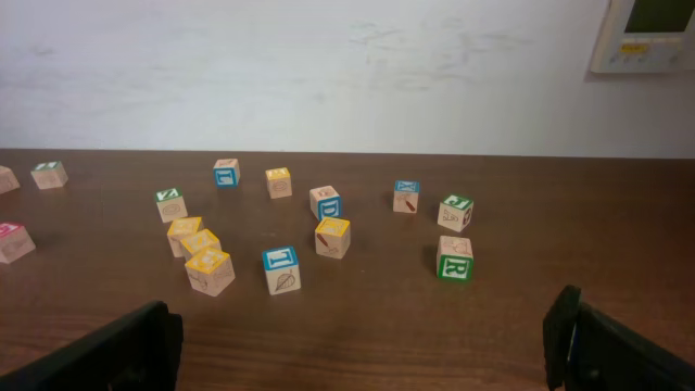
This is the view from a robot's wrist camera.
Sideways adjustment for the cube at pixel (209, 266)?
12.7 centimeters left, roughly.
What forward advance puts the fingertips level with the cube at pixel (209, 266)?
About 19.6 centimeters.
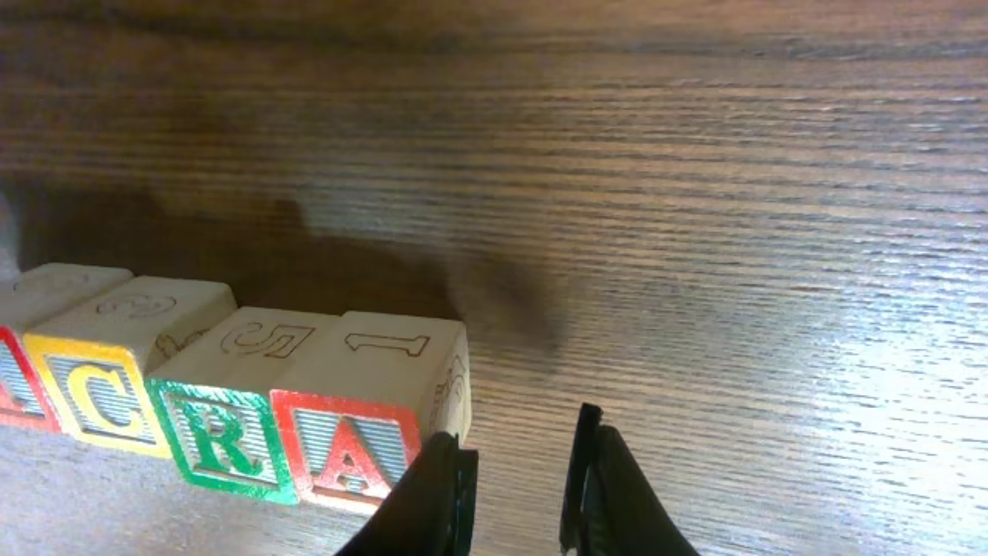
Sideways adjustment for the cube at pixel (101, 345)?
7.9 centimeters left, roughly.
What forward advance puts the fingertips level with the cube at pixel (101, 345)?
About 1.3 centimeters.
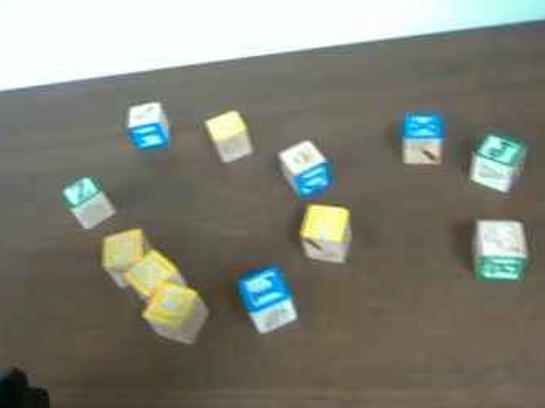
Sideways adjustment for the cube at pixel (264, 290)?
2.3 centimeters left, roughly.
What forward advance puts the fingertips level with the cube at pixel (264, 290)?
About 25.0 centimeters.
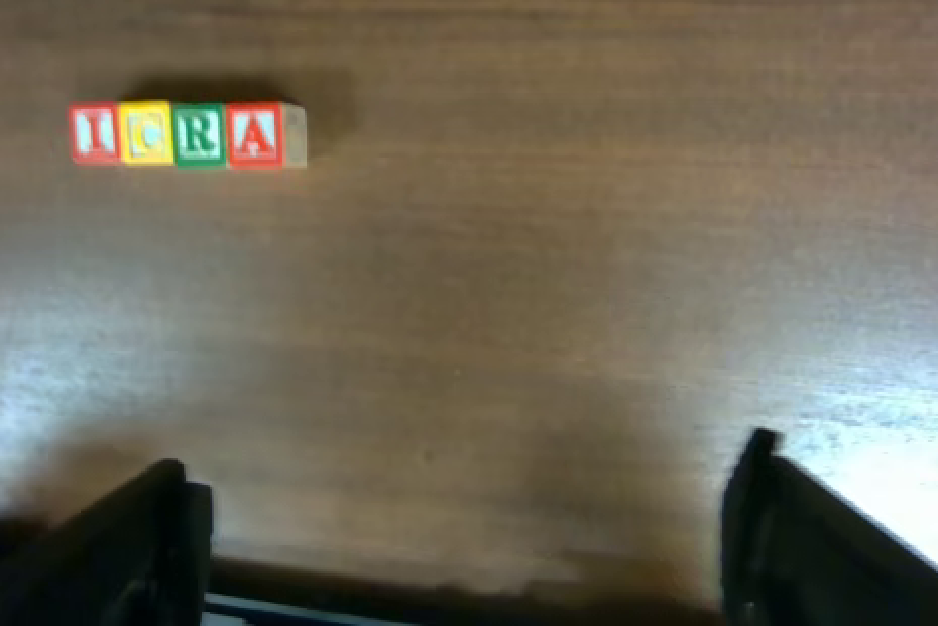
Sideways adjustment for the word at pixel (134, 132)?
15.4 centimeters left, roughly.
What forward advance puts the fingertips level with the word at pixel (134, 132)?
About 25.9 centimeters.
